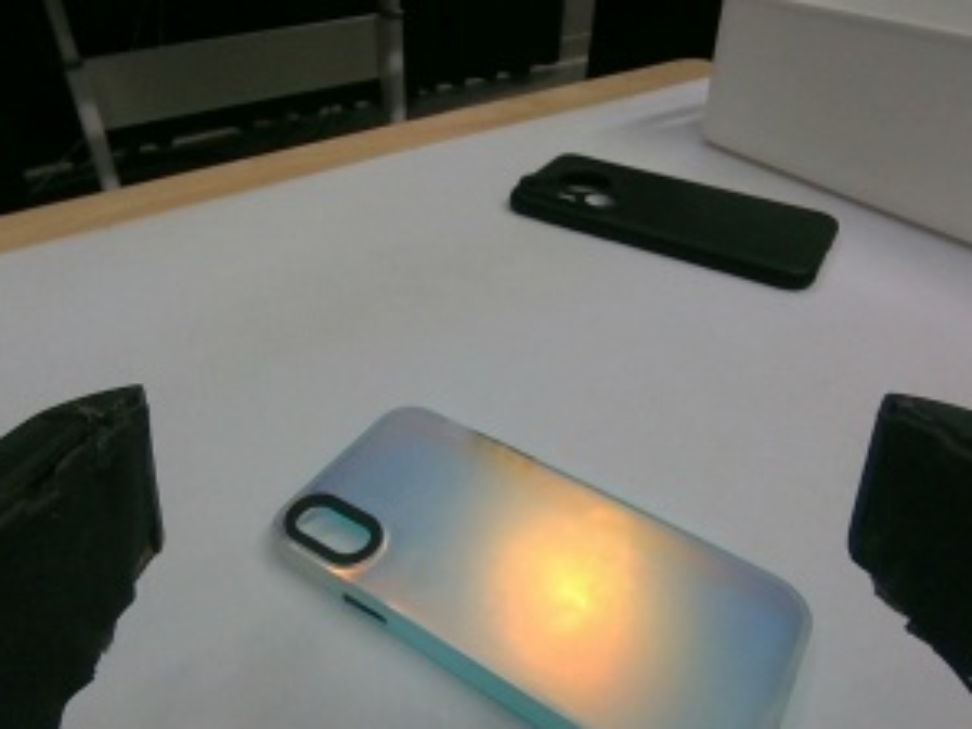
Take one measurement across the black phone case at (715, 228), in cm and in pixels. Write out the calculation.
True size ≈ 15.9 cm
Edges: (522, 180), (824, 256)
Size in the image = √((824 − 522)² + (256 − 180)²) = 311 px
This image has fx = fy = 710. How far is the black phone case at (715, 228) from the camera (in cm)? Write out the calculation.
Depth = focal length × true size ÷ size in the image = 710 × 15.9 ÷ 311 = 36.3 cm
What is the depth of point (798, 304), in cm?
32.2
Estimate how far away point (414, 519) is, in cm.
21.7
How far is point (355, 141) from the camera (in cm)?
52.9
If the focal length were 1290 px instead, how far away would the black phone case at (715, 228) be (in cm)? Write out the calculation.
Depth = focal length × true size ÷ size in the image = 1290 × 15.9 ÷ 311 = 66.0 cm
